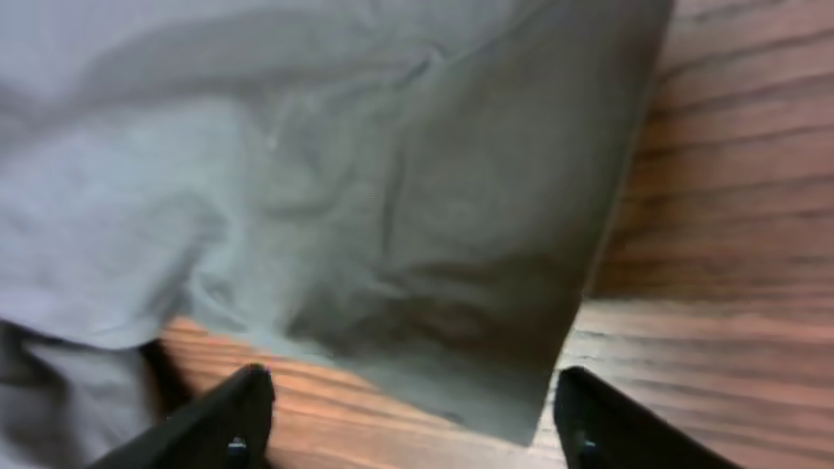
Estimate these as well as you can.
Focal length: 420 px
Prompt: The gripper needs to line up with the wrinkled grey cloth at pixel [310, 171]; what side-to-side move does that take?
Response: left by 1.2 inches

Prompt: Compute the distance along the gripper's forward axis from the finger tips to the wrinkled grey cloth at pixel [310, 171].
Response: 1.9 inches

